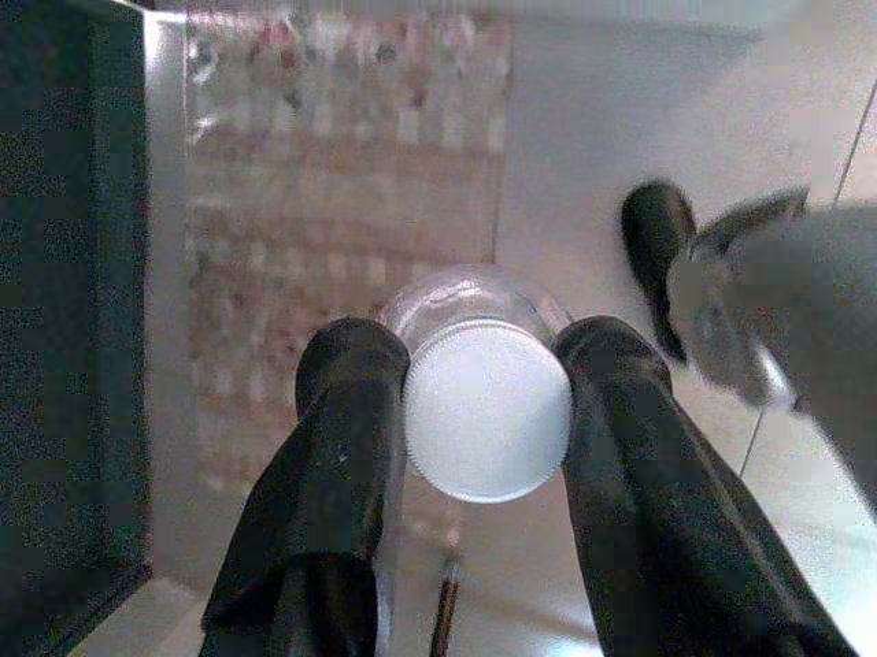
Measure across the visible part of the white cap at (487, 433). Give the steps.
Actual span ≈ 3.0 cm
Opposite edges: (487, 320), (487, 503)
Span in the image = 503 - 320 = 183 px
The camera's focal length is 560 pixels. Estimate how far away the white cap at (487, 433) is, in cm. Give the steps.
Distance = focal length * actual span / span in the image = 560 * 3.0 / 183 = 9.2 cm
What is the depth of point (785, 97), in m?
0.537
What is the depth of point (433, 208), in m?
0.638
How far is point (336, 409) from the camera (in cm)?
7.0
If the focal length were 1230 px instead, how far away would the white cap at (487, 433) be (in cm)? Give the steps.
Distance = focal length * actual span / span in the image = 1230 * 3.0 / 183 = 20.2 cm
